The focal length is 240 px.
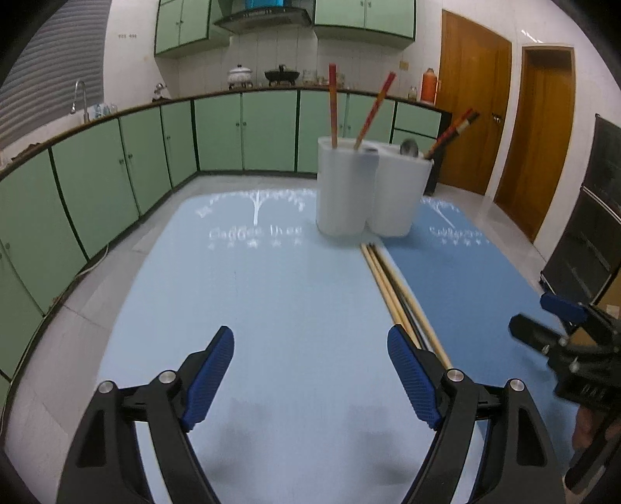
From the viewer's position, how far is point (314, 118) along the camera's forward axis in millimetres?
1588

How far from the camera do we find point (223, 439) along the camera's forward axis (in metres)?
0.126

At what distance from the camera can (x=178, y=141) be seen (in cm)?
153.5

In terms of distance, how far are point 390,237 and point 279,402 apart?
26.8cm

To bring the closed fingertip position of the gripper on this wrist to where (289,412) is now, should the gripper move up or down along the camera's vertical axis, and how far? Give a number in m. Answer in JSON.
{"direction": "down", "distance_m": 0.073}

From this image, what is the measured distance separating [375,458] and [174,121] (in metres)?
2.126

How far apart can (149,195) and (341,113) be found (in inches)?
60.17

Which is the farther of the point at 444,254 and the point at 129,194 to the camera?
the point at 129,194

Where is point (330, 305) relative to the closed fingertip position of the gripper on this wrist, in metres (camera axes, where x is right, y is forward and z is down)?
(0.019, 0.101, 0.006)

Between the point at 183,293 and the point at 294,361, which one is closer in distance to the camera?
the point at 294,361

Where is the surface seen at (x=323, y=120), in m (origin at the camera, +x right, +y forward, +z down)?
(0.094, 1.591, -1.103)

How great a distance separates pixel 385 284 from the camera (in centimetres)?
25.3

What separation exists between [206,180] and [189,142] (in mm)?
401

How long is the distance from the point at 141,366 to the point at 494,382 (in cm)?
33.0

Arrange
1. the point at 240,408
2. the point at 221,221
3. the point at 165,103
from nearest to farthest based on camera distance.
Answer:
the point at 240,408
the point at 221,221
the point at 165,103

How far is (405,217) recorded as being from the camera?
318 mm

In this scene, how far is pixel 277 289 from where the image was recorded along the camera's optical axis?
24.4 centimetres

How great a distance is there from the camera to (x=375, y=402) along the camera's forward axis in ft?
0.513

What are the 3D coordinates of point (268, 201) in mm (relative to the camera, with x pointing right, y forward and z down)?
(-73, 396, -108)

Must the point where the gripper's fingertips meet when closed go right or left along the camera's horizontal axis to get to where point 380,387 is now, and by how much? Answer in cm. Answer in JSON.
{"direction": "right", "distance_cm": 5.6}

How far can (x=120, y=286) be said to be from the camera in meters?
0.877

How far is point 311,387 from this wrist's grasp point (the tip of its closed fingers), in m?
0.070

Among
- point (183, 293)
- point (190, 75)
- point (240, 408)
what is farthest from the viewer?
point (190, 75)

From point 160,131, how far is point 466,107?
9.187ft

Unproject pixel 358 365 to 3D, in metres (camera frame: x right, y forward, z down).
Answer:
(0.039, 0.182, 0.084)

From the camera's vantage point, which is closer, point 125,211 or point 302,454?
point 302,454

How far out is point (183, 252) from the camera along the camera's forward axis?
0.922 ft
